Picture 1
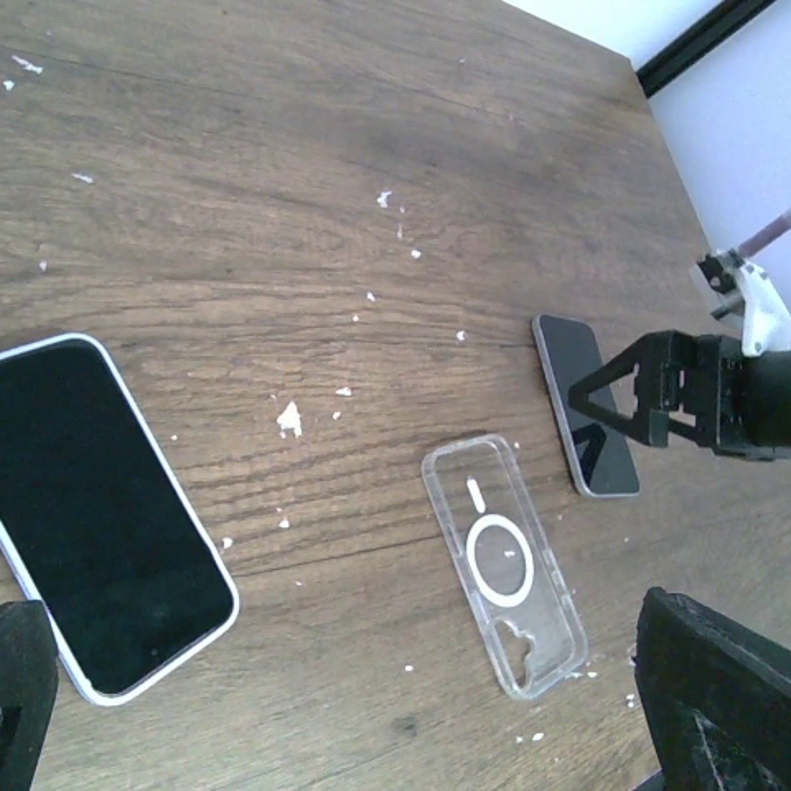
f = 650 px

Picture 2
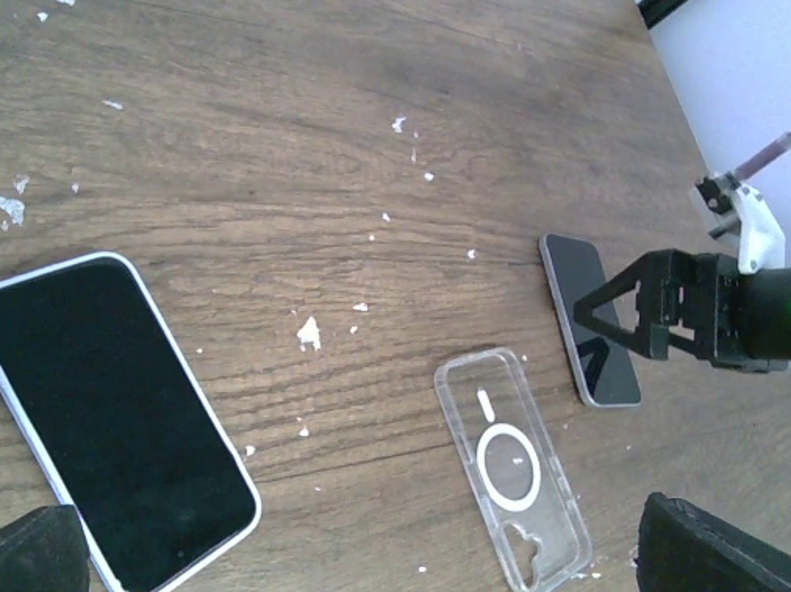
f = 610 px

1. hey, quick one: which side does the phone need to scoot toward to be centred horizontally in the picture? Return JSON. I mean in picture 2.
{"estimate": "right"}
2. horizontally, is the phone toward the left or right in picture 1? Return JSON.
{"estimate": "left"}
